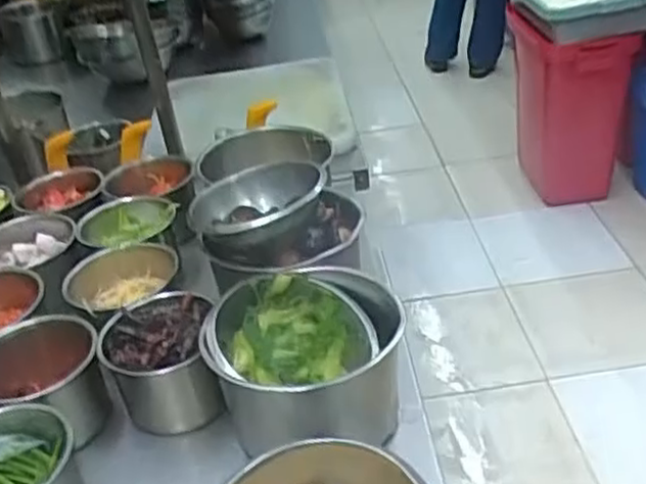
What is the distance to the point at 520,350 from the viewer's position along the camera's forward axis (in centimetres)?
188.9

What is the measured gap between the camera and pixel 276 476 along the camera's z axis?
573mm

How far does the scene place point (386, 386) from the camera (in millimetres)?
699

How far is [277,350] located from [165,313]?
13.7 centimetres

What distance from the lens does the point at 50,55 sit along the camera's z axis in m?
1.755

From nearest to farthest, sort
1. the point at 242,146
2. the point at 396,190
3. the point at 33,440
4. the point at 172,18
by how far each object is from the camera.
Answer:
the point at 33,440, the point at 242,146, the point at 172,18, the point at 396,190

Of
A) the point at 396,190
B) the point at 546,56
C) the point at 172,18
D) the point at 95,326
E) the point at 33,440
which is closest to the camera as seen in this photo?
the point at 33,440

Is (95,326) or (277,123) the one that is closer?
(95,326)

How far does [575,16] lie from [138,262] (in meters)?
1.863

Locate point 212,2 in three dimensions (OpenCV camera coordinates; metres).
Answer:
(-0.248, -0.537, 1.727)

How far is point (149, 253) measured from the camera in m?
0.878

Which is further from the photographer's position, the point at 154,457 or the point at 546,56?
the point at 546,56

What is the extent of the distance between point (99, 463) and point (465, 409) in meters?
1.161

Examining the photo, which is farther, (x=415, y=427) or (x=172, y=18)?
(x=172, y=18)

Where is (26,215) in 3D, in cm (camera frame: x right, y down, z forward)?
(-36.8, -3.2, 95.7)

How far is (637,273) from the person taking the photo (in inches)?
81.71

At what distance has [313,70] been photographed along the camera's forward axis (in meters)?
1.406

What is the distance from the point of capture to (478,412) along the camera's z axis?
175.2 centimetres

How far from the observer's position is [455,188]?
8.962 ft

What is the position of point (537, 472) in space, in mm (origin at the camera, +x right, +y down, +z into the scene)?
(450, 484, 1607)

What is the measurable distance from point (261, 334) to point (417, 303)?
4.552 ft

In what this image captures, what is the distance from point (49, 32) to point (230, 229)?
1187 mm

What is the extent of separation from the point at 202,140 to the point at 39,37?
76.7cm
